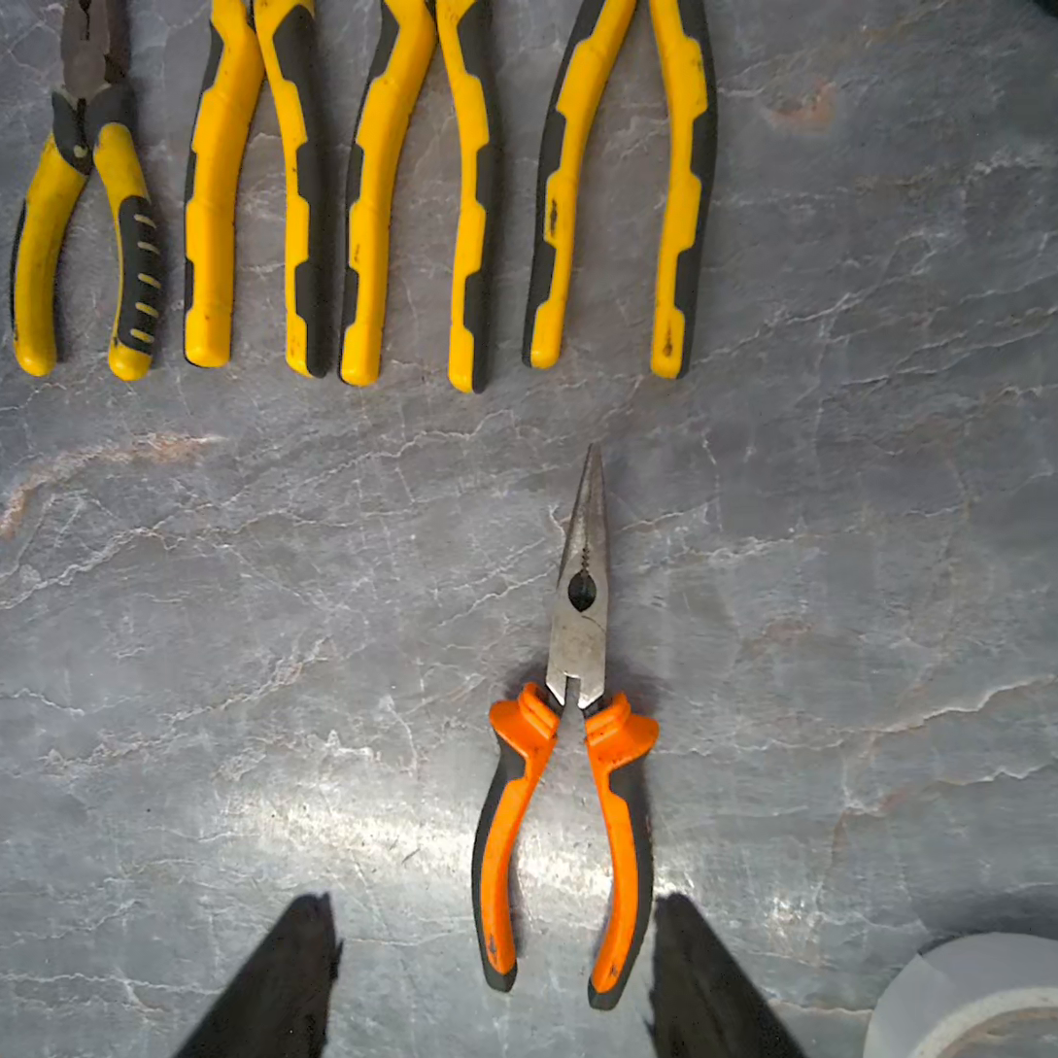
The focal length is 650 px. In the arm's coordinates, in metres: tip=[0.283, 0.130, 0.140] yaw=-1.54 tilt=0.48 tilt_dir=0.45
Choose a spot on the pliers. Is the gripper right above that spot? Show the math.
Pliers: pixel (526, 718)
Where the gripper would land: (563, 728)
Gap right in the image ≈ -0.011 m
Gap up in the image ≈ 0.003 m
Image right, in the arm's axes = (cos(yaw), sin(yaw)) = (cos(-1.54), sin(-1.54)) = (0.031, -1.000)
Image up, in the arm's axes = (-sin(yaw), cos(yaw)) = (1.000, 0.031)
Move = gap right × image right + gap up × image up = -0.011 × (0.031, -1.000) + 0.003 × (1.000, 0.031) = (0.003, 0.011) m
Target = tip + move = (0.283, 0.130) + (0.003, 0.011) = (0.286, 0.141) m
Distance to move = √(0.003² + 0.011²) = 0.011 m
Lined up (within 0.02 m)? 0.011 < 0.02, so yes
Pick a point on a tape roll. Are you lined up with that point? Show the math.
Tape roll: pixel (986, 981)
Where the gripper would land: (563, 728)
Gap right in the image ≈ 0.117 m
Gap up in the image ≈ -0.058 m
Image right, in the arm's axes = (cos(yaw), sin(yaw)) = (cos(-1.54), sin(-1.54)) = (0.031, -1.000)
Image up, in the arm's axes = (-sin(yaw), cos(yaw)) = (1.000, 0.031)
Move = gap right × image right + gap up × image up = 0.117 × (0.031, -1.000) + (-0.058) × (1.000, 0.031) = (-0.054, -0.119) m
Target = tip + move = (0.283, 0.130) + (-0.054, -0.119) = (0.229, 0.011) m
Distance to move = √((-0.054)² + (-0.119)²) = 0.131 m
Lined up (within 0.02 m)? 0.131 ≥ 0.02, so no
